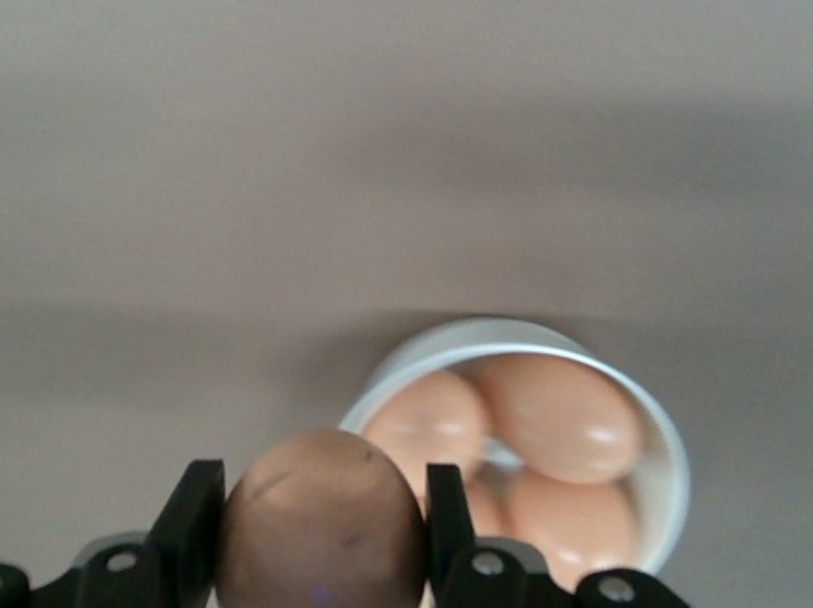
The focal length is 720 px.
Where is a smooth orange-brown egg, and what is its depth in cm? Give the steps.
Position in the image: (434, 422)
Edge pixels: (401, 390), (473, 473)
Apparent span = sqrt((473 - 401)**2 + (473 - 390)**2) = 110 px
Real span ~ 3.8 cm
Distance = focal length * real span / apparent span = 720 * 3.8 / 110 = 24.9 cm
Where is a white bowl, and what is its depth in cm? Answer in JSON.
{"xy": [657, 484], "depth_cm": 24.9}
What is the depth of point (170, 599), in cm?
12.0
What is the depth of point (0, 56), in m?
0.240
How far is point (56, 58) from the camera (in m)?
0.240
